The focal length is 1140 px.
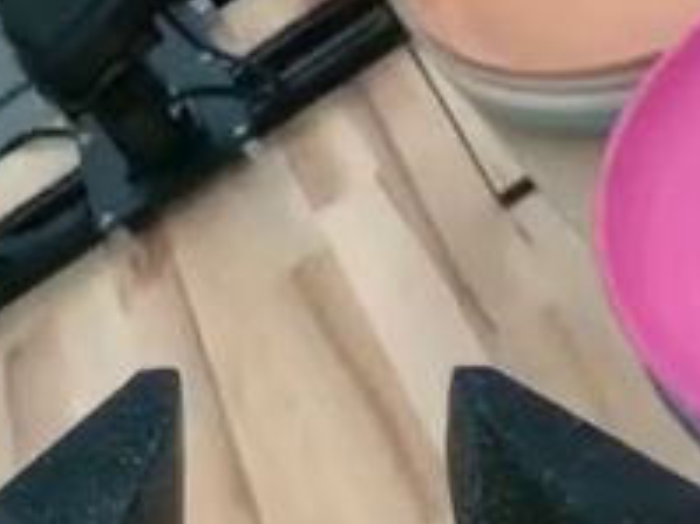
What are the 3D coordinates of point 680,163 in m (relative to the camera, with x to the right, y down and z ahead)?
(0.095, -0.029, 0.344)

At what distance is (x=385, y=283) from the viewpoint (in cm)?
64.0

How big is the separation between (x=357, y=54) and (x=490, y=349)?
0.276 meters

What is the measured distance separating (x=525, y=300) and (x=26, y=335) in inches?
13.95

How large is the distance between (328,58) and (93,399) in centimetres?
28.1

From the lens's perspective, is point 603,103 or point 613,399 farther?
point 613,399

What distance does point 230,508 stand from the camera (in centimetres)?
58.6

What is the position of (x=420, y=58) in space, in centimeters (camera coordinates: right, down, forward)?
(4.5, -13.6, 75.9)

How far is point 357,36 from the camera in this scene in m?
0.780

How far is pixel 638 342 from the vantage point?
299mm

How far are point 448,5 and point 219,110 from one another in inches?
11.97

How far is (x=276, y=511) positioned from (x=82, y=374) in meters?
0.196

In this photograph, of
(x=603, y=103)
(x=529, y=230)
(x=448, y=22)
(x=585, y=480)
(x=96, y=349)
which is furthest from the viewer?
(x=96, y=349)

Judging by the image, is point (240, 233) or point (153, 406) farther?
point (240, 233)

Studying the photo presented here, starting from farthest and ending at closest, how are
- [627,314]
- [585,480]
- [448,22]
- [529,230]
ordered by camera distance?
1. [529,230]
2. [448,22]
3. [627,314]
4. [585,480]

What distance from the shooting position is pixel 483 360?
0.578m

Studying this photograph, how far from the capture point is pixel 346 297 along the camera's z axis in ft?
2.127

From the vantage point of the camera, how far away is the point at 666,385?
0.288 metres

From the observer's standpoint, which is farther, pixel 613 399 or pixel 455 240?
pixel 455 240

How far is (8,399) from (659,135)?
1.667 ft

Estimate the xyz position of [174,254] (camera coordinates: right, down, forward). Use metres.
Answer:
(-0.117, -0.005, 0.742)

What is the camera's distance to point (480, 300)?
60.4 centimetres

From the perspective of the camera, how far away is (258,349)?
653 mm
